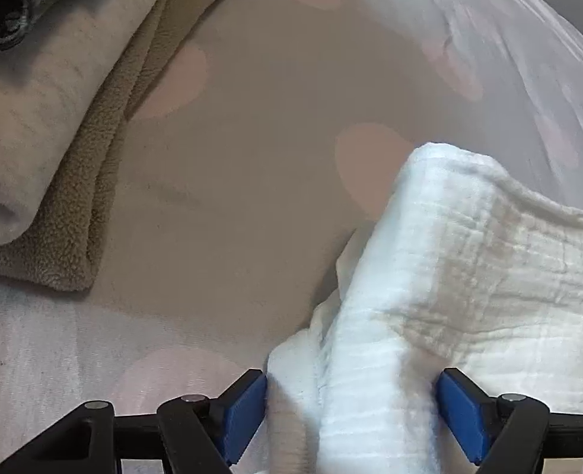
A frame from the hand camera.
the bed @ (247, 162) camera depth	21.3 centimeters
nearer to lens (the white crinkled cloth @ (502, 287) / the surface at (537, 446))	The surface at (537, 446)
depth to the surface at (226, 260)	18.5 centimeters
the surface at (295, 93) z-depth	25.1 centimeters
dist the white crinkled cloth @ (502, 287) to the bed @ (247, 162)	13.0 centimeters
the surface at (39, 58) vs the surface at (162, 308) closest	The surface at (39, 58)
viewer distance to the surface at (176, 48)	21.4 centimeters
